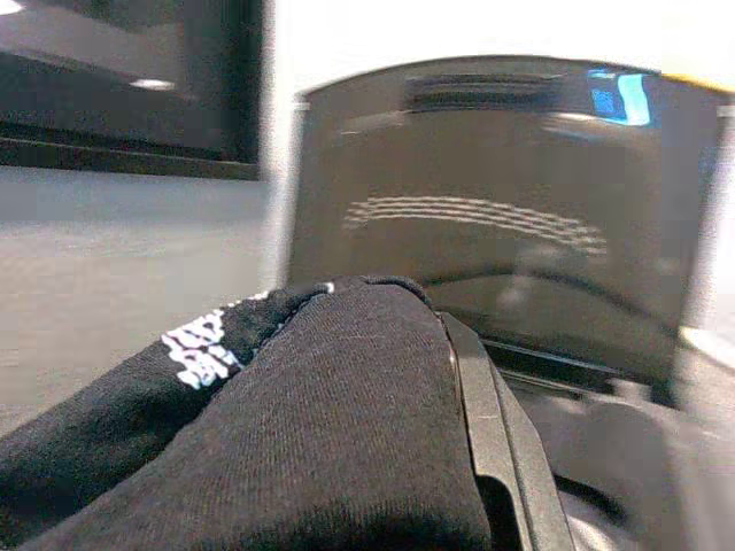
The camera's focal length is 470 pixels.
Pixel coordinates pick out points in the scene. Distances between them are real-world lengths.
- distance from point x=179, y=111 to point x=345, y=189: 0.288 m.
- distance from point x=561, y=370 to point x=641, y=301: 0.095 m.
- distance from point x=144, y=379 to point x=526, y=338: 0.437 m.
- point x=526, y=338 depth: 0.470 m.
- point x=641, y=301 camera depth: 0.414 m.
